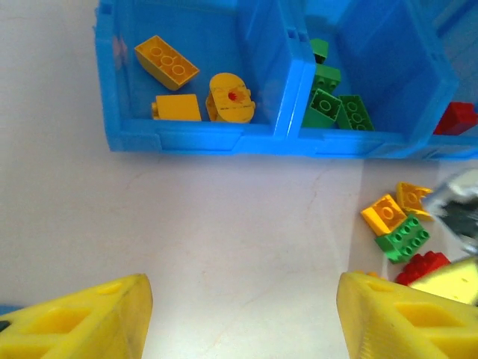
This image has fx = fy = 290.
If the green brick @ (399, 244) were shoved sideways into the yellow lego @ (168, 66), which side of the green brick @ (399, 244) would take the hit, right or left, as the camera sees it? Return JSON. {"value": "left"}
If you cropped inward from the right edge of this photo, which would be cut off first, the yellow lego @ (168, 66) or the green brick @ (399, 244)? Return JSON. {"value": "the green brick"}
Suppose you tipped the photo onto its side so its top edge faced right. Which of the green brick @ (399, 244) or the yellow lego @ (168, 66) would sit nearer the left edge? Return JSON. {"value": "the green brick"}
